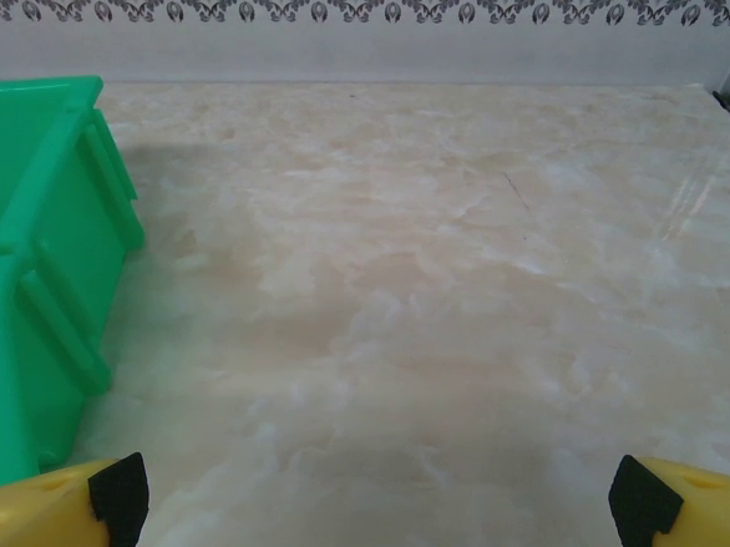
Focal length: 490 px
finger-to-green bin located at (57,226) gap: 15.6 cm
